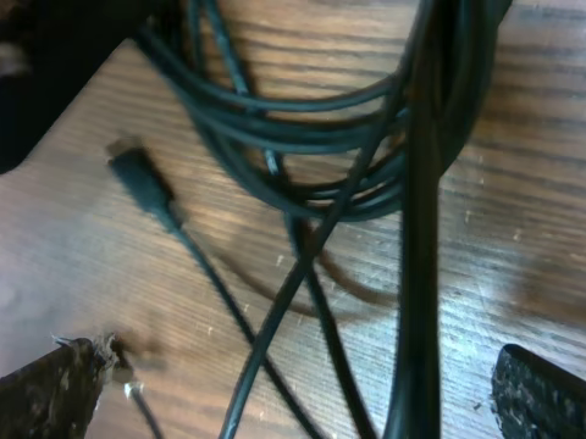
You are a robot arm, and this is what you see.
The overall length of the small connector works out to 4.1 cm.
